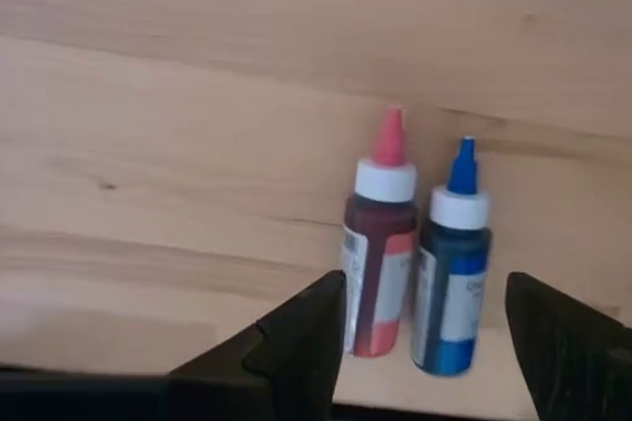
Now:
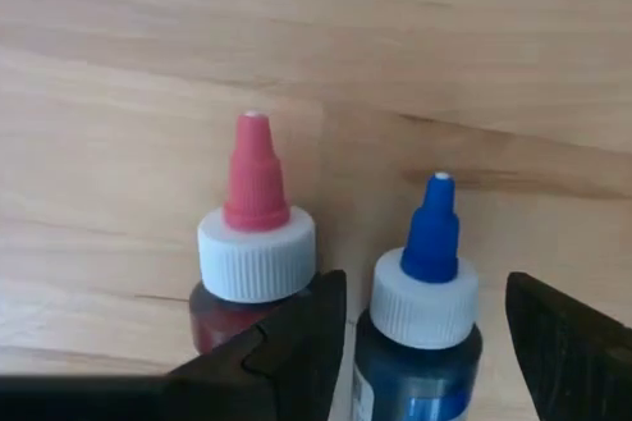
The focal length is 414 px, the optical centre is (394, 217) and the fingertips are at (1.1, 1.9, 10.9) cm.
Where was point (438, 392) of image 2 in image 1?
[470, 254]
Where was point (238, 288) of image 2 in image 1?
[375, 192]
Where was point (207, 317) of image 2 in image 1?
[357, 209]
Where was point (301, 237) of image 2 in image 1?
[409, 172]
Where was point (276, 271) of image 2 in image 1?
[397, 188]
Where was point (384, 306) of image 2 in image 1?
[437, 208]
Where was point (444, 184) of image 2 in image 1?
[469, 143]
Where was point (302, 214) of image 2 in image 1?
[408, 162]
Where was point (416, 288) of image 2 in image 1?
[454, 197]
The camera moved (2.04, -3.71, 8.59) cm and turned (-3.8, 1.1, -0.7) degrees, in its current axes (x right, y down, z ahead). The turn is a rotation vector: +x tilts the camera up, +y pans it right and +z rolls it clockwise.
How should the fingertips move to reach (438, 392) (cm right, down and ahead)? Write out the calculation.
In image 1: (470, 254)
Lens distortion: small
Corrected for the turn = (470, 254) rotated by (3.8, -1.1, 0.7) degrees = (461, 227)
Disparity in y = 227 - 392 = -165 px
Pixels from centre = 227 - 217 = 10 px
Depth = (focal length * move down - pixels from centre * move ahead) / disparity = (414 * (-3.71) - 10 * 8.59) / (-165) = (-1535.94 - 85.9) / (-165) = -1621.84 / (-165) = 9.8 cm
Right of the camera = (x - centre x) * depth / focal length = (438 - 394) * 9.8 / 414 = 1.0 cm
Down from the camera = (y - centre y) * depth / focal length = (392 - 217) * 9.8 / 414 = 4.1 cm
Offset = (right, down, depth) - fingertips = (1.0, 4.1, 9.8) - (1.1, 1.9, 10.9) = (-0.1, 2.2, -1.1) cm
If I closed now, would that point be between the fingertips? no
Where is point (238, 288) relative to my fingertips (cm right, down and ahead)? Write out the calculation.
In image 1: (375, 192)
Lens distortion: small
Corrected for the turn = (375, 192) rotated by (3.8, -1.1, 0.7) degrees = (367, 164)
Disparity in x = 367 - 238 = 129 px
Pixels from centre = 367 - 394 = -27 px
Depth = (focal length * move right - pixels from centre * move ahead) / disparity = (414 * 2.04 - (-27) * 8.59) / 129 = (844.56 - (-231.93)) / 129 = 1076.49 / 129 = 8.3 cm
Right of the camera = (x - centre x) * depth / focal length = (238 - 394) * 8.3 / 414 = -3.1 cm
Down from the camera = (y - centre y) * depth / focal length = (288 - 217) * 8.3 / 414 = 1.4 cm
Offset = (right, down, depth) - fingertips = (-3.1, 1.4, 8.3) - (1.1, 1.9, 10.9) = (-4.2, -0.5, -2.6) cm
If I closed now, would that point be between the fingertips? maybe
